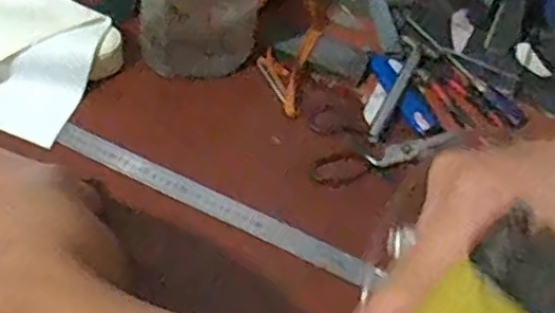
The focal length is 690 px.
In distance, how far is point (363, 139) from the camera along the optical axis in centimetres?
89.8

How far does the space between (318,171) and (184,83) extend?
0.208 m

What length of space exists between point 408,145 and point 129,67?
0.371m

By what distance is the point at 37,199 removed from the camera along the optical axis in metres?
0.486

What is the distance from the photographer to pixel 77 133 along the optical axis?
850mm

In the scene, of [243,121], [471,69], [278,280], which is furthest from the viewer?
[471,69]

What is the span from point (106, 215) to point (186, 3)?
270mm

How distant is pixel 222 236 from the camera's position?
0.812 meters

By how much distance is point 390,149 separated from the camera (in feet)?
2.946

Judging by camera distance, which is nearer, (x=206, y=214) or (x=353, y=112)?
(x=206, y=214)

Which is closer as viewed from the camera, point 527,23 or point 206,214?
point 206,214

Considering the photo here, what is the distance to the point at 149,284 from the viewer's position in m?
0.768

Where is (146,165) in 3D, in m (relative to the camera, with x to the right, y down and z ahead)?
(-0.162, 0.011, 0.843)

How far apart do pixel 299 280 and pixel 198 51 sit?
31.5cm

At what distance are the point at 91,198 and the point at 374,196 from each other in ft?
1.124

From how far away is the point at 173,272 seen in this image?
2.612 feet

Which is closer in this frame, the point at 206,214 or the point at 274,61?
the point at 206,214

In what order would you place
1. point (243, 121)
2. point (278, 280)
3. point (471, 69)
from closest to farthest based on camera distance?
point (278, 280) → point (243, 121) → point (471, 69)

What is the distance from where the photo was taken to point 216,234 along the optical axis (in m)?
0.812

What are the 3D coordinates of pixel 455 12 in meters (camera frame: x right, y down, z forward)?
(0.257, -0.211, 1.043)

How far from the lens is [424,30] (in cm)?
109.2

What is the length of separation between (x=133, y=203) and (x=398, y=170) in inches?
13.03

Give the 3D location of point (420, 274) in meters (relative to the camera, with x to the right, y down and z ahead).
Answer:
(0.054, 0.045, 0.280)
